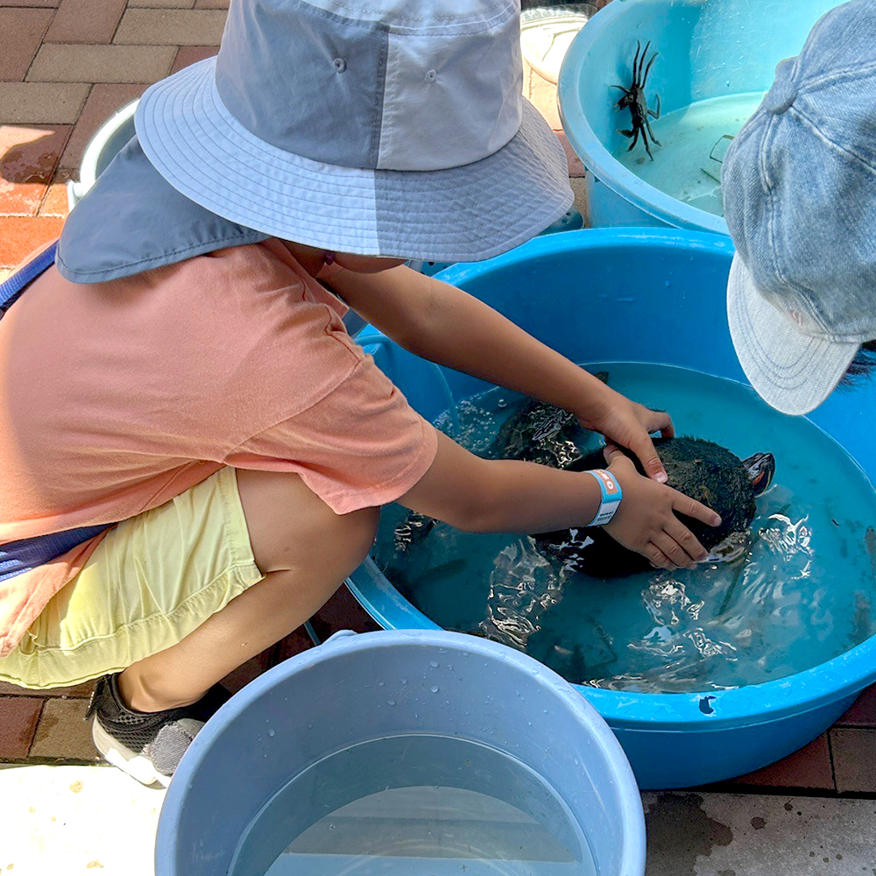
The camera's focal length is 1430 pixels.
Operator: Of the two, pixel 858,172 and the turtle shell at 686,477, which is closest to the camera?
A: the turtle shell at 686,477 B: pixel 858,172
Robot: B
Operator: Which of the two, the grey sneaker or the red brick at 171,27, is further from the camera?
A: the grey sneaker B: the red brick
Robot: B
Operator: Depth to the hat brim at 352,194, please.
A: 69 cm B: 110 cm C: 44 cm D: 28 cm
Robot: B
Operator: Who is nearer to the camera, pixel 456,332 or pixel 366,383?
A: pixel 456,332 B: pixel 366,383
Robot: B
